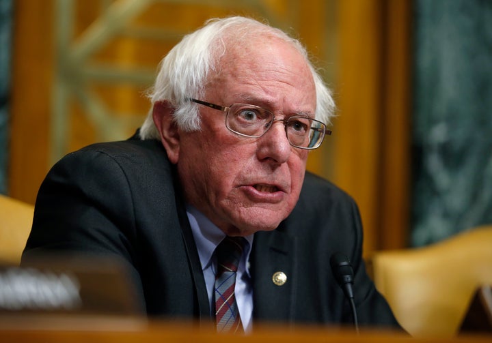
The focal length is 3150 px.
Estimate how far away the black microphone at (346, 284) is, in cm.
328.4
